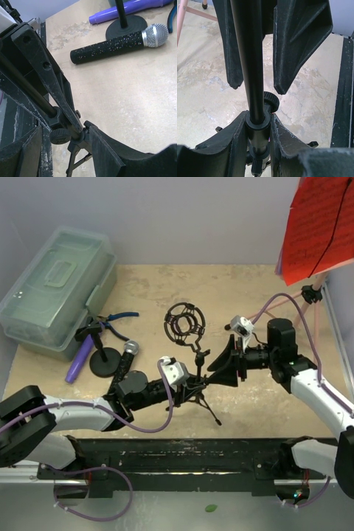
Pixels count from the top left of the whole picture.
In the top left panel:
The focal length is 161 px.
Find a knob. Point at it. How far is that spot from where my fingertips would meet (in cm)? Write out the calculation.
Where the fingertips would meet: pixel (65, 129), depth ≈ 14.6 cm
Knob: pixel (59, 135), depth ≈ 15.8 cm
Forward = object depth - fingertip depth = 15.8 - 14.6 = 1.2 cm
Right of the fingertips ≈ -0.6 cm
Down from the fingertips ≈ 0.9 cm
Straight-line distance = sqrt(forward^2 + right^2 + down^2) = sqrt(1.2^2 + (-0.6)^2 + 0.9^2) = 1.6 cm
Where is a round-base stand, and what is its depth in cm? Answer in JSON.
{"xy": [124, 27], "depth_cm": 42.3}
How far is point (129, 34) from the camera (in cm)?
37.9
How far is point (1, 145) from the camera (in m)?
0.413
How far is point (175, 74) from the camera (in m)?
0.317
